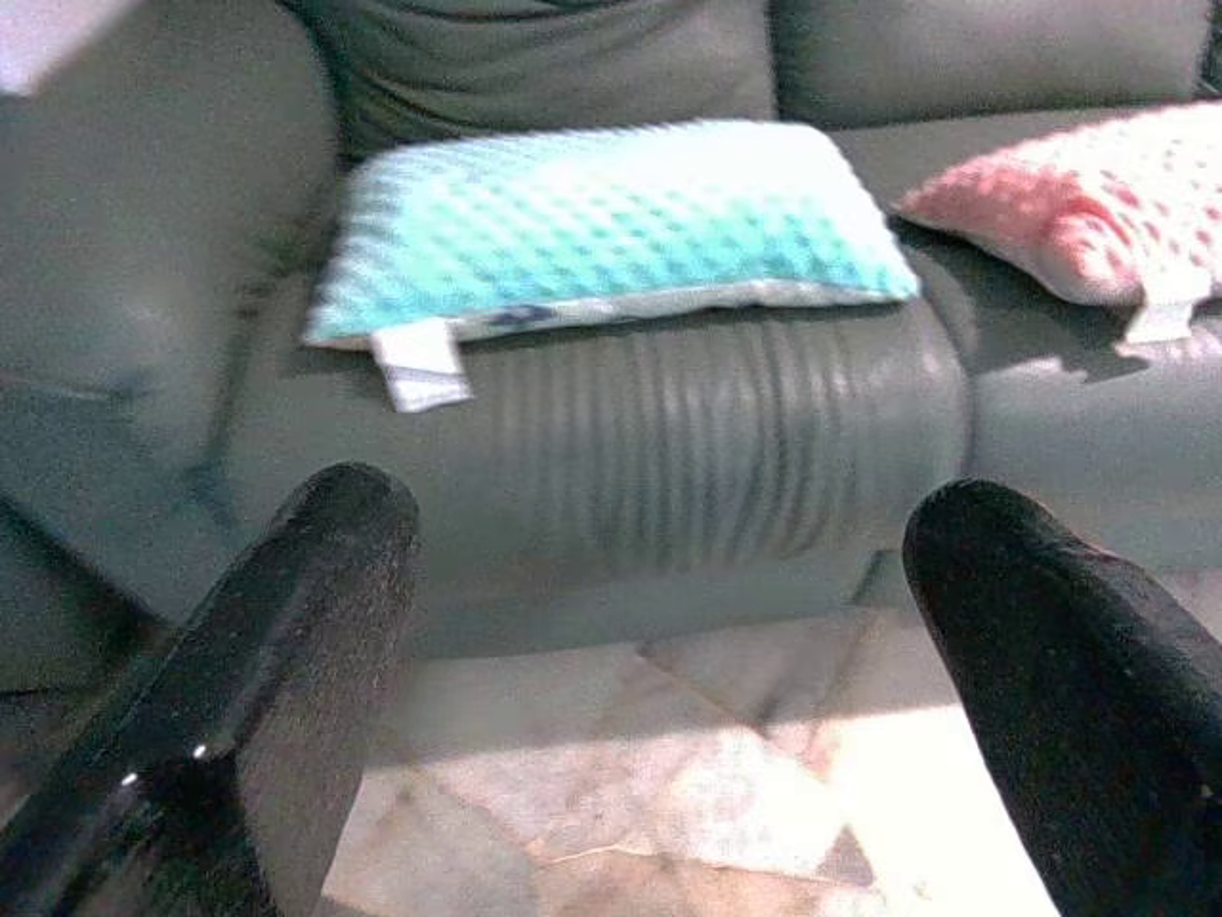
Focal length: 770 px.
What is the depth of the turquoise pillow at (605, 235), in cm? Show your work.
True span: about 41.6 cm
Endpoints: (313, 302), (857, 178)
Apparent span = sqrt((857 - 313)^2 + (302 - 178)^2) = 558 px
Depth = focal length * true span / apparent span = 770 * 41.6 / 558 = 57.4 cm
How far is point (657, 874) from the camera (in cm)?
73.9
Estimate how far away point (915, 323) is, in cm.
57.1
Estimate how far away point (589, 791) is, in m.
0.80
